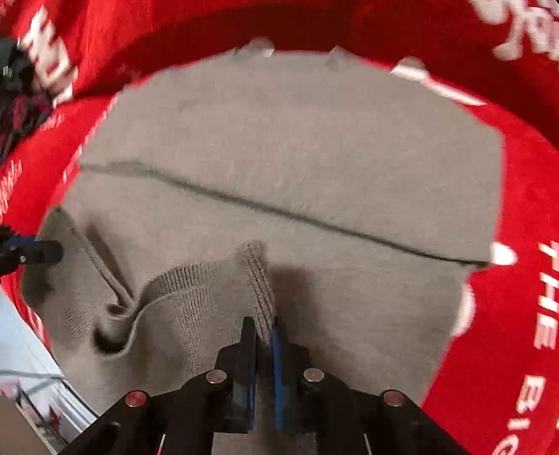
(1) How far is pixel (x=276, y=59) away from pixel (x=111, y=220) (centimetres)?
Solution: 27.2 centimetres
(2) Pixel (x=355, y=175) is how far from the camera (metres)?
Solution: 0.196 metres
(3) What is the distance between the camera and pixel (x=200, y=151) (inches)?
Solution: 9.0 inches
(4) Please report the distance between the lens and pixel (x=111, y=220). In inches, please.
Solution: 9.4 inches
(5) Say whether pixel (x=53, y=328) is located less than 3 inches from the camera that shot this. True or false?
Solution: false
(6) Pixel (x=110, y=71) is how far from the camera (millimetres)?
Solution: 332 millimetres
